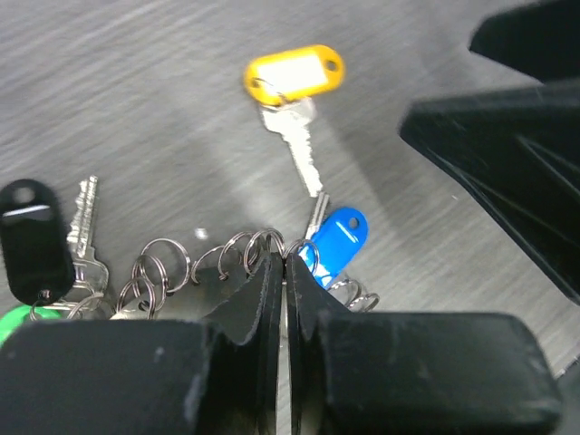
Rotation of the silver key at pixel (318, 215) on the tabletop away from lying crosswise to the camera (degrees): 67
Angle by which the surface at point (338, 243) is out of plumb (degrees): 87
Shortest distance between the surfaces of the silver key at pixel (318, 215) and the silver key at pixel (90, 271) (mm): 85
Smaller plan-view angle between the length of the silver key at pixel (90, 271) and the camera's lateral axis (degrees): 84
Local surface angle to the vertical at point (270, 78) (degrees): 88
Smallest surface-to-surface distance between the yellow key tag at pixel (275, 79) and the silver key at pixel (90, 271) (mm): 73
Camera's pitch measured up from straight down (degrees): 16
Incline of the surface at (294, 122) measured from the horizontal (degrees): 3
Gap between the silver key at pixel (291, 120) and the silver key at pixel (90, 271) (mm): 73
